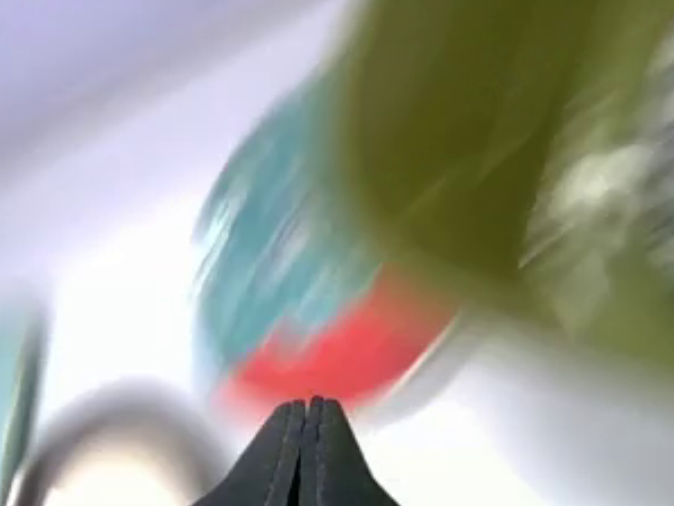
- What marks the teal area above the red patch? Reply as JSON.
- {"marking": "blurry white streaks"}
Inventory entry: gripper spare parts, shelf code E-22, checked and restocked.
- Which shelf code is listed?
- E-22
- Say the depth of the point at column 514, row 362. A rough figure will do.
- approximately 425 mm
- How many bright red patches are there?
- There is one bright red patch.
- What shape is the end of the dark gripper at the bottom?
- tapered to a point
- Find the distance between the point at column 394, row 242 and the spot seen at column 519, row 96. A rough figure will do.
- approximately 103 mm
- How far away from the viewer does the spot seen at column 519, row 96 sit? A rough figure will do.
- approximately 353 mm
